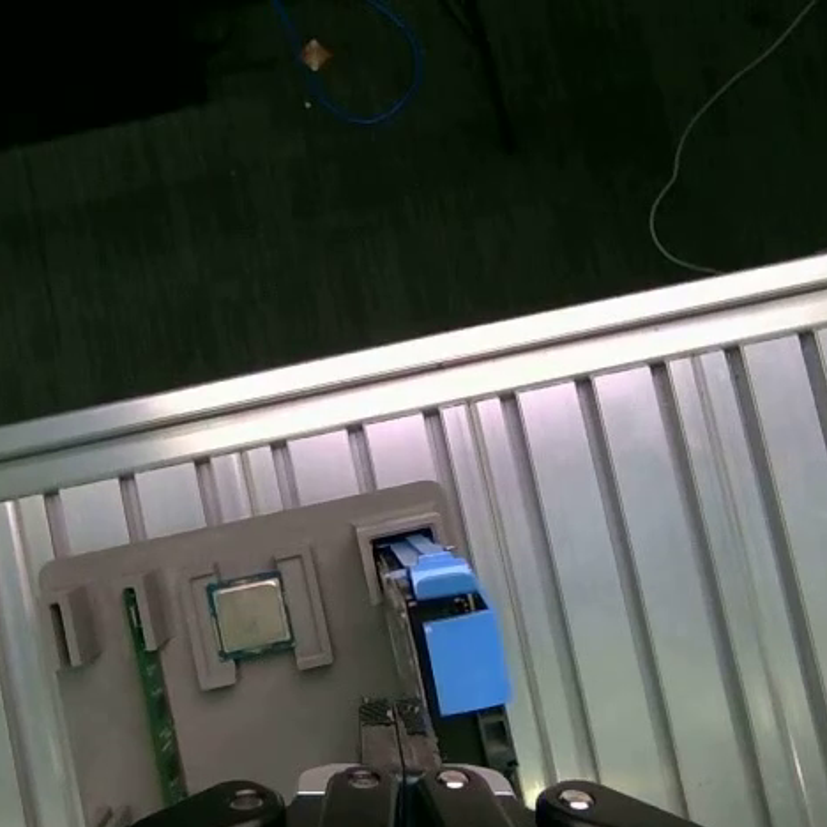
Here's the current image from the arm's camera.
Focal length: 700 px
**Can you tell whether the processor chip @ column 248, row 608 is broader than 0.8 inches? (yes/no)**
yes

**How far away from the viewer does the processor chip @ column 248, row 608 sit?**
32.9 centimeters

